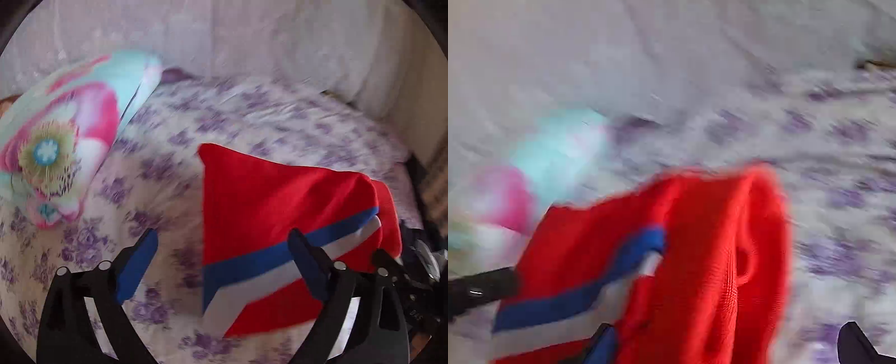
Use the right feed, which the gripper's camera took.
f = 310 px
- If you measured from the camera, would the point at (803,357) or the point at (868,196) be closer?
- the point at (803,357)
- If you measured from the camera, would the point at (881,299) or the point at (525,61) be closer?
- the point at (881,299)
- Work out how far the point at (772,88) is from the camera's viewpoint. Report lengths in mm. A rough figure will do.
- 437 mm
- Compute the norm of the vector from the point at (803,357) to the point at (868,196). Report lengths in mm. A rough figure will do.
- 200 mm
